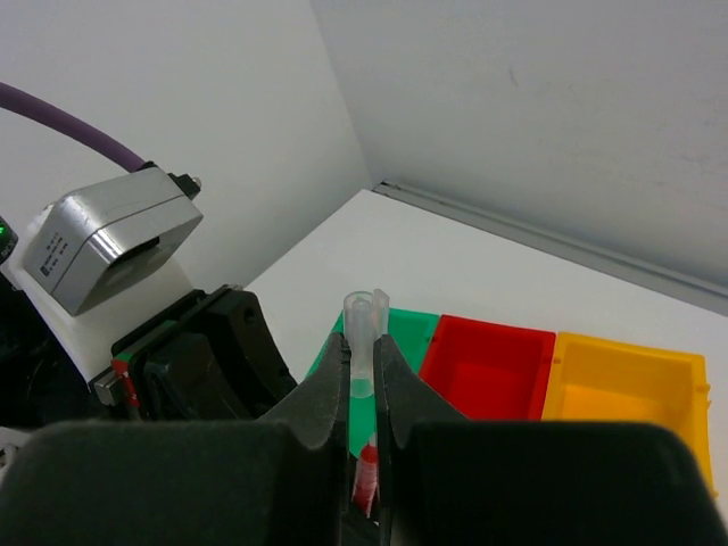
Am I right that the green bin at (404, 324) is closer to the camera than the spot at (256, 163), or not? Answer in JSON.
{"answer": true}
